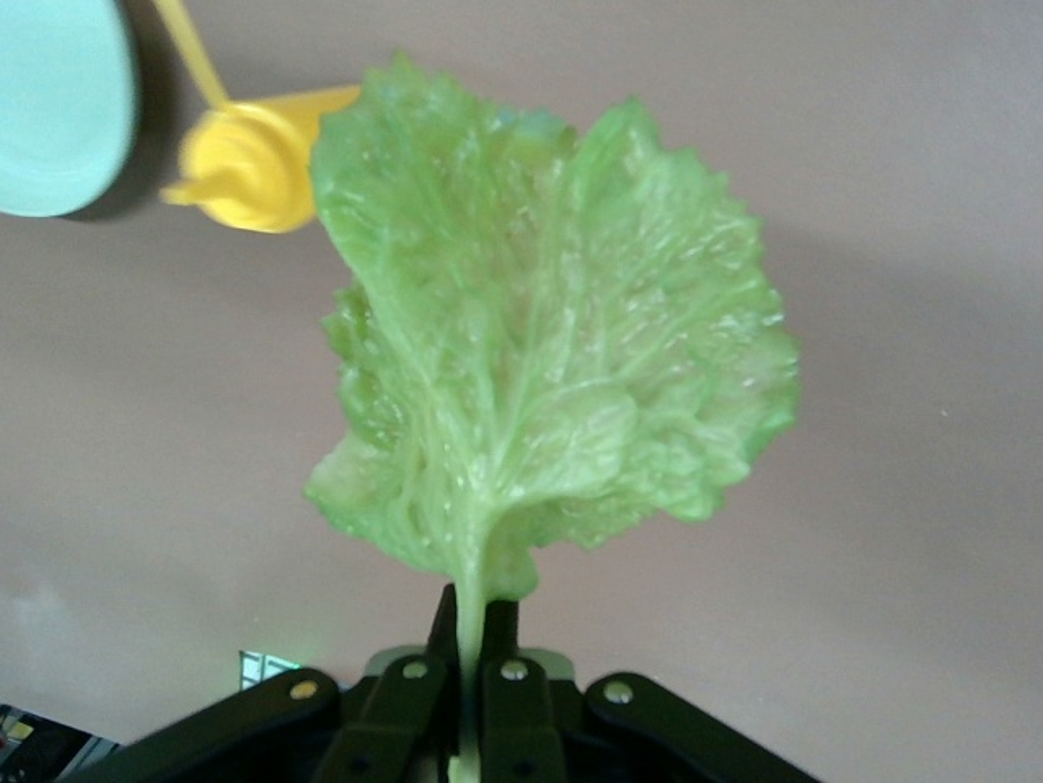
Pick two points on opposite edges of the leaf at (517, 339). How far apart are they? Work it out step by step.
Actual span ≈ 11.7 cm
Edges: (321, 129), (687, 521)
Span in pixels = √((687 - 321)² + (521 - 129)²) = 536 px
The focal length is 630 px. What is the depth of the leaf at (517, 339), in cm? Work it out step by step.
Depth = focal length × actual span / span in pixels = 630 × 11.7 / 536 = 13.8 cm
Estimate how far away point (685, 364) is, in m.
0.14
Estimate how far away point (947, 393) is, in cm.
36.2
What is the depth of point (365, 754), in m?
0.09
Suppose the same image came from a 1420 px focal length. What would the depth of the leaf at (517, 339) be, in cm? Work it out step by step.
Depth = focal length × actual span / span in pixels = 1420 × 11.7 / 536 = 31.0 cm
